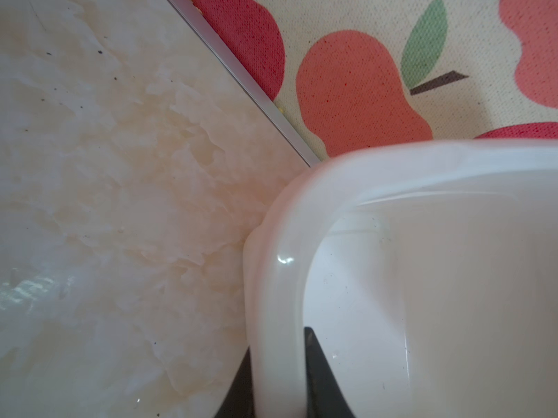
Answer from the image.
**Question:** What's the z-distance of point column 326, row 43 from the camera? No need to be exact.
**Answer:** ~23 centimeters

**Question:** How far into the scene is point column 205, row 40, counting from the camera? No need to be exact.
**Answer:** ~25 centimeters

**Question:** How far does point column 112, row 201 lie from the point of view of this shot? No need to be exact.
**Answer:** ~18 centimeters

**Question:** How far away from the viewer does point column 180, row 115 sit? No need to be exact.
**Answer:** ~22 centimeters

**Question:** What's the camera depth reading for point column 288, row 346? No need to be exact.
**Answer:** ~6 centimeters

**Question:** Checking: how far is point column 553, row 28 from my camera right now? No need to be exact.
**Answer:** ~16 centimeters

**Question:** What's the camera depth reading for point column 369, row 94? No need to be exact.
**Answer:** ~25 centimeters

